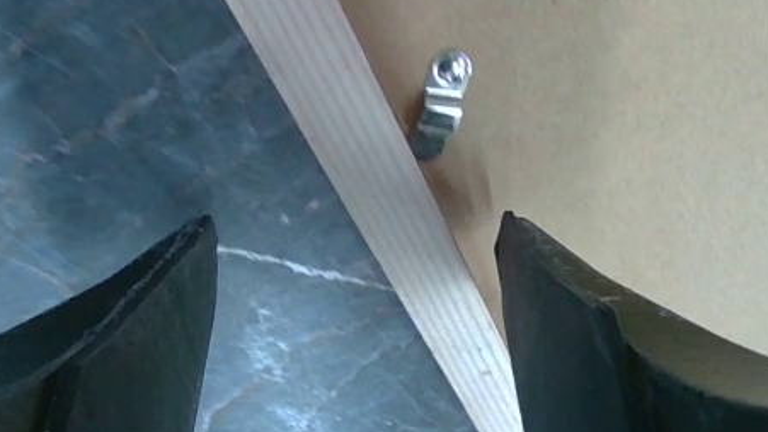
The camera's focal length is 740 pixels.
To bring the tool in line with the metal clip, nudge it right.
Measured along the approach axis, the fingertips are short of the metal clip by 1.7 cm.
